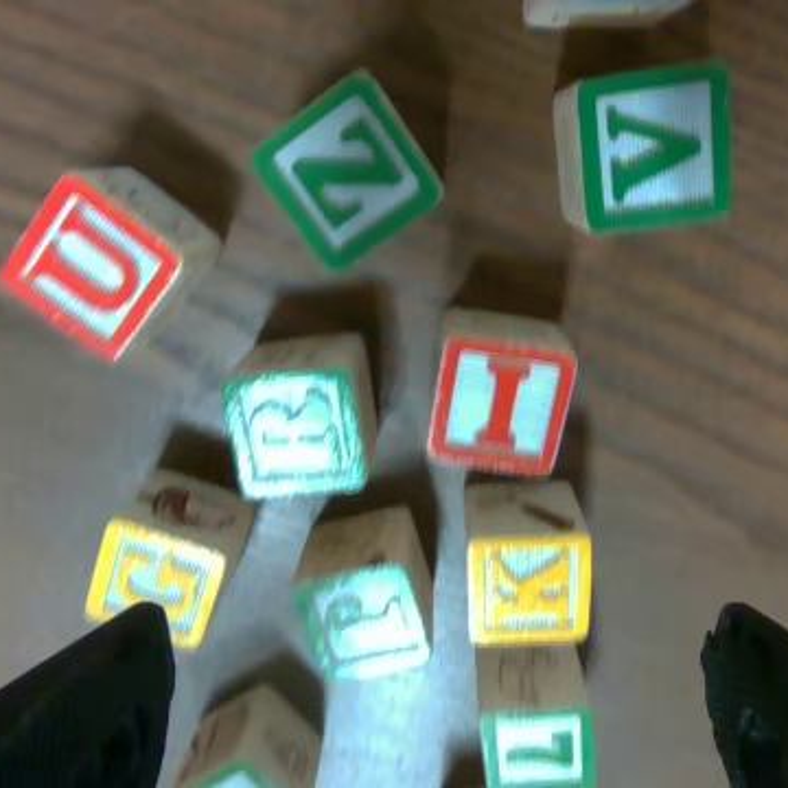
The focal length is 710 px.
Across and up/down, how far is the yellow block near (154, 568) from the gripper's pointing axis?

6.8 centimeters left / 4.2 centimeters down

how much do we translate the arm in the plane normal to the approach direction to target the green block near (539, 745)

2.9 centimeters right / 9.6 centimeters down

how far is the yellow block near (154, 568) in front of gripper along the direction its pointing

around 6.6 centimeters

